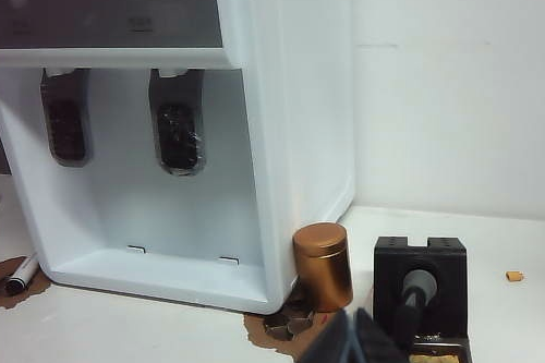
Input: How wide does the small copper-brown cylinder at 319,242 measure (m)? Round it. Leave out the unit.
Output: 0.04
